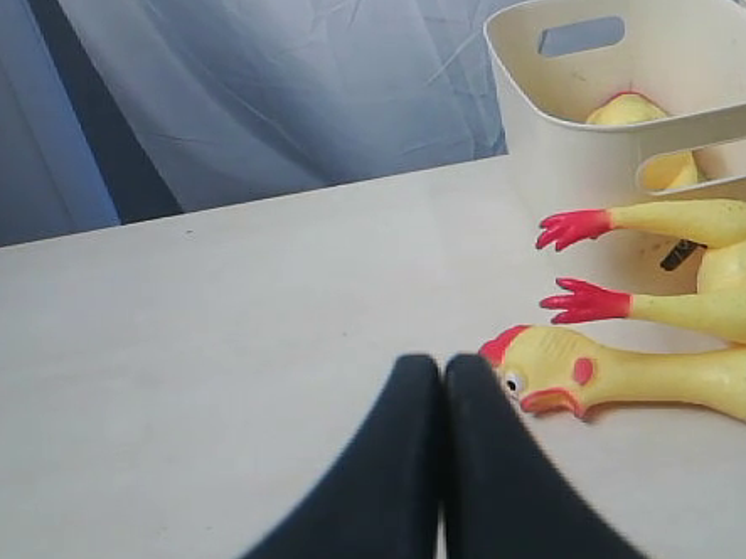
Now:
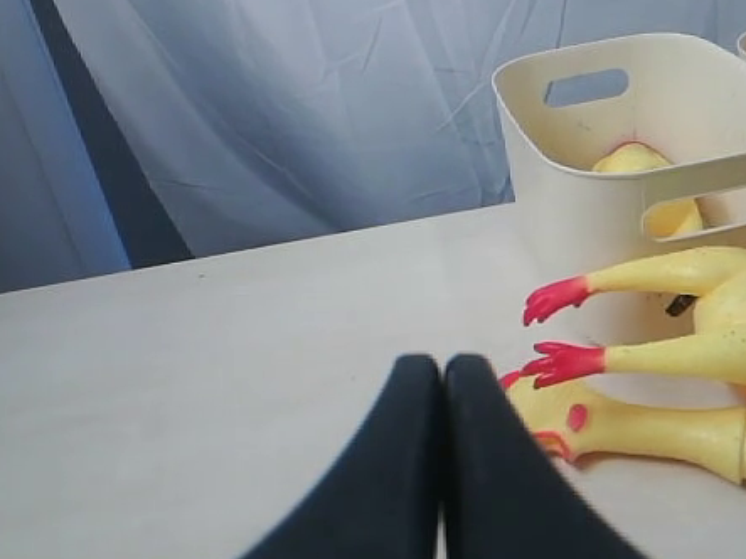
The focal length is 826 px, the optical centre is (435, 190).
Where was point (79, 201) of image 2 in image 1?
[66, 155]
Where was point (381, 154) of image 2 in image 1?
[372, 106]
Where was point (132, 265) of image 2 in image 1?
[121, 220]
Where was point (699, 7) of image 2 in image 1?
out of view
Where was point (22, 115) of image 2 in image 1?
[4, 67]
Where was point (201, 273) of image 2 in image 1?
[189, 229]
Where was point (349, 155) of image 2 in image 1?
[339, 107]
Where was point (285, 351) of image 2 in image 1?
[275, 307]
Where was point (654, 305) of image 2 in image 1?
[649, 258]
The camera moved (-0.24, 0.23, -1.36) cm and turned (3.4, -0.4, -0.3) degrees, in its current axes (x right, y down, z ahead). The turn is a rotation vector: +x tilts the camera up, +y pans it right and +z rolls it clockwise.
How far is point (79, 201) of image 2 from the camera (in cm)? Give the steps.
Match in image 1: (66, 155)
Lens distortion: small
With the camera's turn undone = (66, 155) rotated by (-3.4, 0.4, 0.3) degrees = (73, 202)
Parallax in x = 73 - 79 = -6 px, too small to triangulate
Depth ~ 111.9 cm
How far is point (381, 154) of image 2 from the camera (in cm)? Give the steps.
Match in image 1: (372, 106)
Lens distortion: small
With the camera's turn undone = (372, 106) rotated by (-3.4, 0.4, 0.3) degrees = (378, 155)
Parallax in x = 378 - 381 = -3 px, too small to triangulate
Depth ~ 94.0 cm
